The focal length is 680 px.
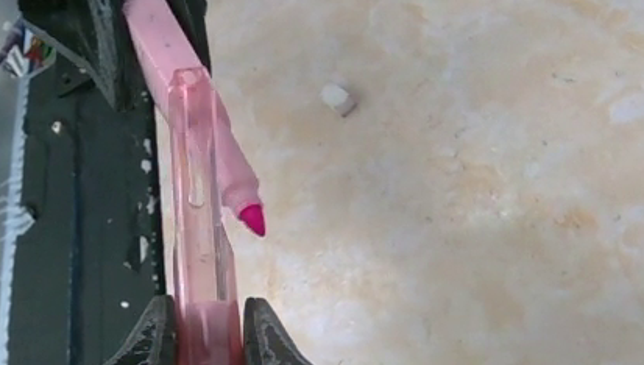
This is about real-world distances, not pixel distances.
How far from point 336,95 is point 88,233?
0.182 m

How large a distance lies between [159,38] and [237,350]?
86 mm

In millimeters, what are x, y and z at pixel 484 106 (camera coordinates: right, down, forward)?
(77, -36, 342)

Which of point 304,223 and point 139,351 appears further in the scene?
point 304,223

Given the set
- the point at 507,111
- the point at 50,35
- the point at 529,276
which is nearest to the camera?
the point at 50,35

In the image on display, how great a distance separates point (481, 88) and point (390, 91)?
0.157 feet

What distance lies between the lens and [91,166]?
1.479 ft

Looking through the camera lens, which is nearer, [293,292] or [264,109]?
[293,292]

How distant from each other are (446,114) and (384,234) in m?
0.069

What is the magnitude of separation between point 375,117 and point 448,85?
0.040m

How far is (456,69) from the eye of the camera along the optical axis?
0.360 m

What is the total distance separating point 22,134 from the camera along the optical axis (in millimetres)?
502

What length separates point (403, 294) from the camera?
1.027 feet

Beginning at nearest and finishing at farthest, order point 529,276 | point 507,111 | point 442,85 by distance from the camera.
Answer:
point 529,276, point 507,111, point 442,85

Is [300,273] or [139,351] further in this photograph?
[300,273]

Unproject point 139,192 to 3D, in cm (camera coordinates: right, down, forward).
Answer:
(-11.7, 0.6, 42.0)

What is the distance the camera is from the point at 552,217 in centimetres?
30.1

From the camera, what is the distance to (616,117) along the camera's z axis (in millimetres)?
311

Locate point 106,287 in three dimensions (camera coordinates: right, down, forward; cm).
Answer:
(-13.0, 6.3, 39.2)

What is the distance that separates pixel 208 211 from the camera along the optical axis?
0.142 m

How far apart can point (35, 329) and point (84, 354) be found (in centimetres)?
5.3

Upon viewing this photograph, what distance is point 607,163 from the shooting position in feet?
0.992

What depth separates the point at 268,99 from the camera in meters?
0.410
